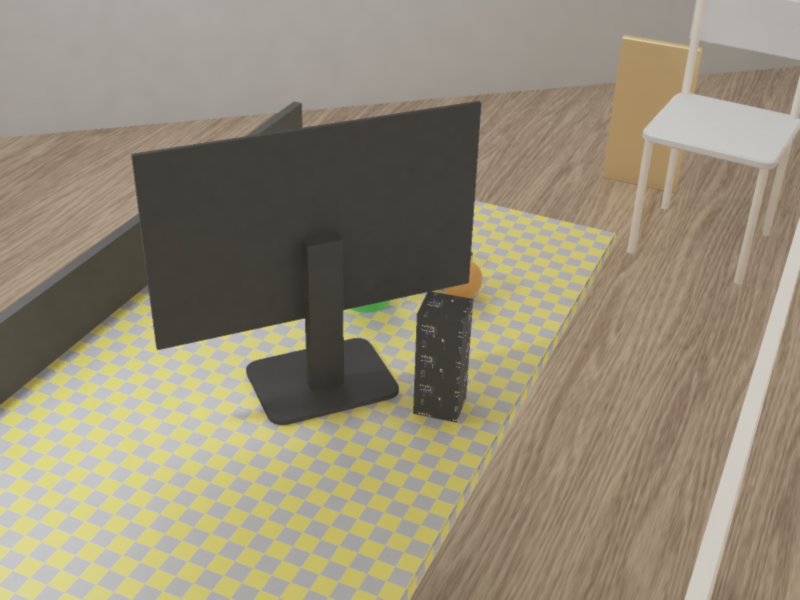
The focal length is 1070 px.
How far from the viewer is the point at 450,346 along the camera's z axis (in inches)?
62.73

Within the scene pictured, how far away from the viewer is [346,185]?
156.4 cm

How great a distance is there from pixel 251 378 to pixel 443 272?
35.6cm

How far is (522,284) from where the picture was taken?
200.8 cm

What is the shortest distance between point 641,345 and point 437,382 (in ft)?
5.927

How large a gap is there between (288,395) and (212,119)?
3140mm

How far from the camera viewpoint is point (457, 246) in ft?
5.601

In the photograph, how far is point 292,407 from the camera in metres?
1.677

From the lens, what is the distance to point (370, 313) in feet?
6.289

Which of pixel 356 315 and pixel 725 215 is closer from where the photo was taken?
pixel 356 315

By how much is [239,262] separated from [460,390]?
1.284ft

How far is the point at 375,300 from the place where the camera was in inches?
66.89

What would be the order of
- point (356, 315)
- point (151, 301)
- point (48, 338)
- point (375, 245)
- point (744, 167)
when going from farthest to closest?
point (744, 167) → point (356, 315) → point (48, 338) → point (375, 245) → point (151, 301)

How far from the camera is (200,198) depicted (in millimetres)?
1481

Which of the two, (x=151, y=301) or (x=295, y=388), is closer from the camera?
(x=151, y=301)

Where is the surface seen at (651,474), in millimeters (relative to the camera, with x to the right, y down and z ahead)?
(664, 461, 2823)

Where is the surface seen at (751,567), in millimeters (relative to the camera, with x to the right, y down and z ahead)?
(842, 641, 2560)
